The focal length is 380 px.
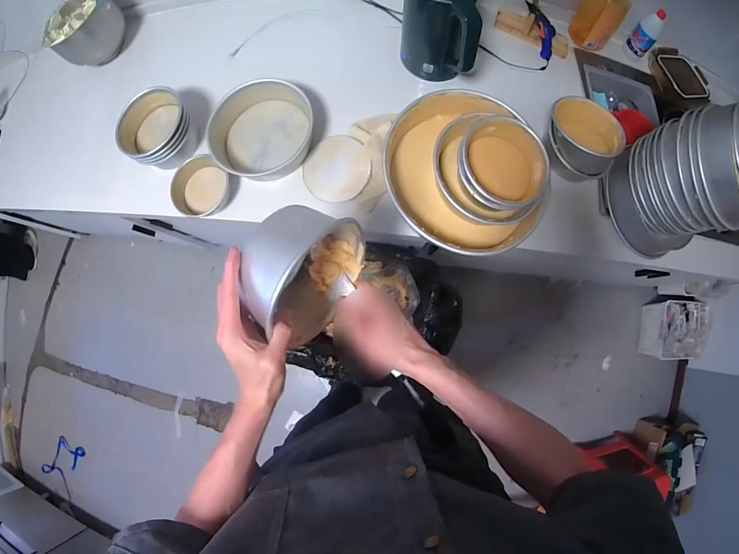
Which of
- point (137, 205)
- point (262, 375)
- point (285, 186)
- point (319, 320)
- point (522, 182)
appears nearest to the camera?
point (262, 375)

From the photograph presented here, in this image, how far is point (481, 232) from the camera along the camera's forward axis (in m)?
0.72

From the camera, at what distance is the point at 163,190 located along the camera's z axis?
0.84 meters

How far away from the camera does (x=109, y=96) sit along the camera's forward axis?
30.46 inches

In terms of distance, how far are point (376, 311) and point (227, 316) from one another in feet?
0.57

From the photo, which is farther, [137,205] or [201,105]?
[137,205]

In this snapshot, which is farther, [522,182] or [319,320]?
[522,182]

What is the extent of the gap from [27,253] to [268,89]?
1.98 m

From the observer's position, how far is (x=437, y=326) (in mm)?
895

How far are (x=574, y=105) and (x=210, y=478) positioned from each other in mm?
863

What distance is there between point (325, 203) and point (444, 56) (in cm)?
38.7

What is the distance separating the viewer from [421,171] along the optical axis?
0.71m

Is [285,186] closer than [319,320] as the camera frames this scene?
No

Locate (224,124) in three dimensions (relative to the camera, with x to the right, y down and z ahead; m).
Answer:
(-0.304, -0.328, 0.710)

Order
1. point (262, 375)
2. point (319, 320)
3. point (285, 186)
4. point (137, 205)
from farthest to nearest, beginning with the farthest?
point (137, 205), point (285, 186), point (319, 320), point (262, 375)

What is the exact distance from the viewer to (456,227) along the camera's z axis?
2.334 feet

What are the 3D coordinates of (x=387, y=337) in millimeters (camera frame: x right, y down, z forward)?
(22, 71, 437)

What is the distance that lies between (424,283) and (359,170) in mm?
359

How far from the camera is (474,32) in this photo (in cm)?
51.4

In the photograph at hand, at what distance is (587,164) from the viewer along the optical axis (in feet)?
2.09

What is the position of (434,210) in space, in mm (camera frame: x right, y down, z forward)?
(127, -126, 707)

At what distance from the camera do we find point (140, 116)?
0.67 metres

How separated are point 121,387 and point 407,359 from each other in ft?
5.60
